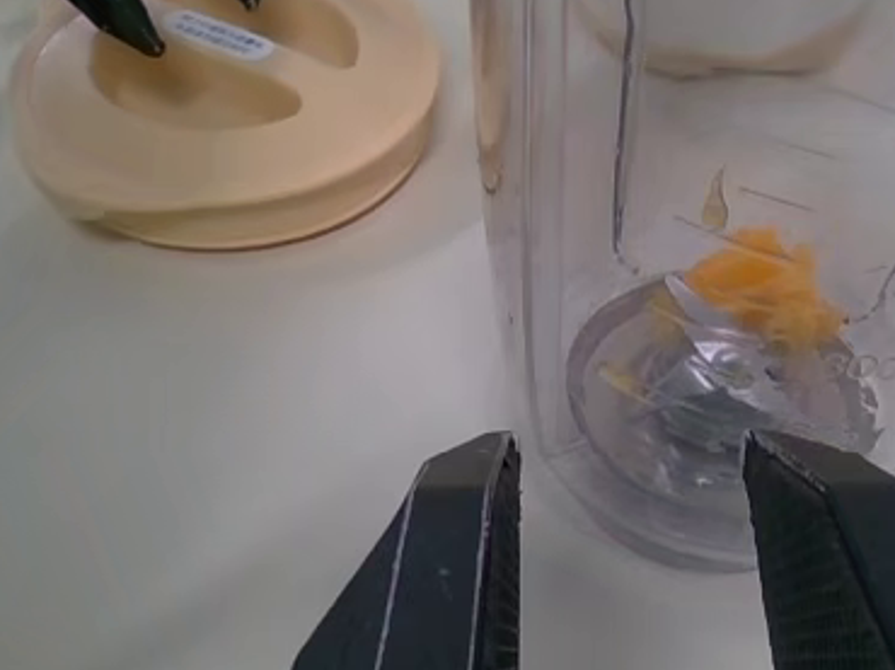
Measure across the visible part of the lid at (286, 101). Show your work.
True size ≈ 12.5 cm
Endpoints: (15, 123), (437, 90)
Size in pixels = √((437 - 15)² + (123 - 90)²) = 423 px
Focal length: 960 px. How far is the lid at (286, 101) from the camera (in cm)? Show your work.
Depth = focal length · true size / size in pixels = 960 · 12.5 / 423 = 28.4 cm
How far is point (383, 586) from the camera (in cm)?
6.9
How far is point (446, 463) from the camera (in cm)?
8.6
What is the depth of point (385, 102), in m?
0.294
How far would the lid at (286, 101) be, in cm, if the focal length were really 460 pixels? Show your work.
Depth = focal length · true size / size in pixels = 460 · 12.5 / 423 = 13.6 cm
